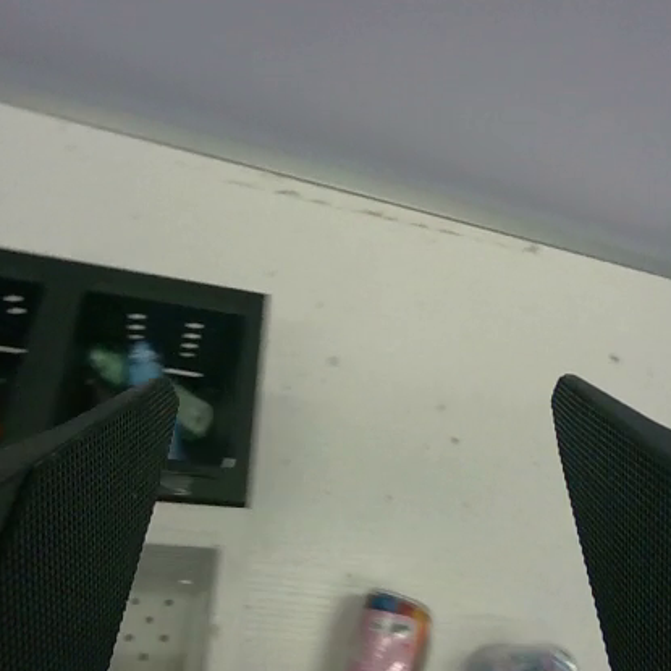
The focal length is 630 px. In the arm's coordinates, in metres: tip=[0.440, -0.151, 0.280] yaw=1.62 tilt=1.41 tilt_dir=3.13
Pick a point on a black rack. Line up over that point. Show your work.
Black rack: pixel (31, 314)
Spot straight below the gripper: (248, 548)
Offset right in the image: about -0.112 m
Offset up in the image: about 0.104 m
Image right, in the arm's axes = (cos(yaw), sin(yaw)) = (cos(1.62), sin(1.62)) = (-0.049, 0.999)
Image up, in the arm's axes = (-sin(yaw), cos(yaw)) = (-0.999, -0.049)
Move = offset right * image right + offset up * image up = -0.112 * (-0.049, 0.999) + 0.104 * (-0.999, -0.049) = (-0.098, -0.117) m
Target = tip + move = (0.440, -0.151) + (-0.098, -0.117) = (0.342, -0.268) m
Length of the move = sqrt((-0.098)^2 + (-0.117)^2) = 0.153 m
Lined up already (within 0.02 m)? 0.153 >= 0.02, so no
